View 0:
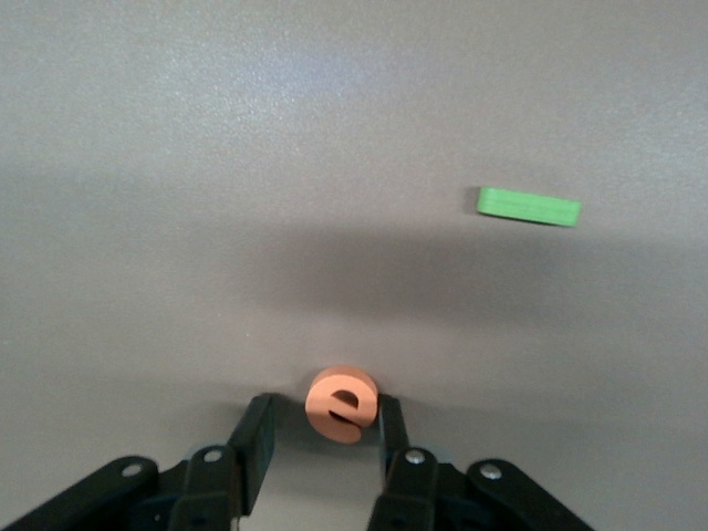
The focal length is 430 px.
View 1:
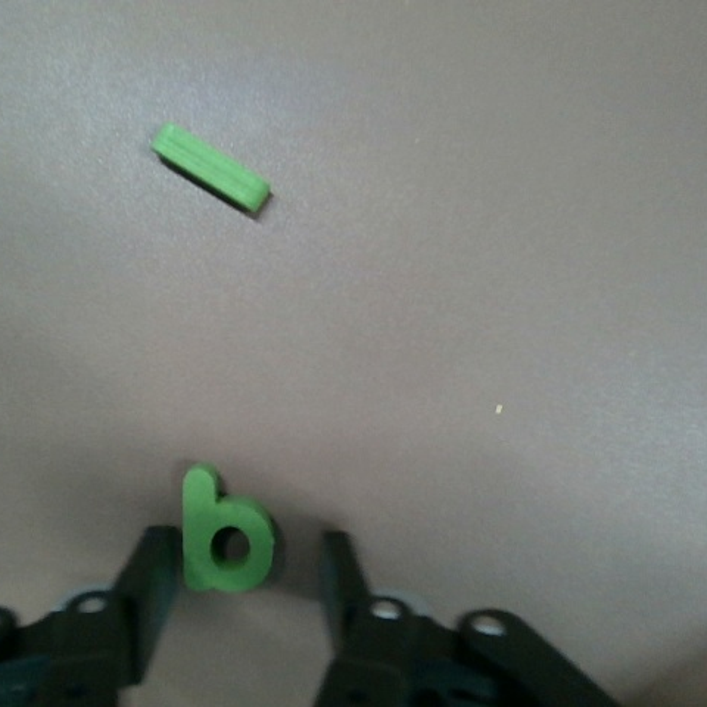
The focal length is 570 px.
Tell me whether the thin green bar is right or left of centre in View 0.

Right

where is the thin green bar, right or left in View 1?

Left

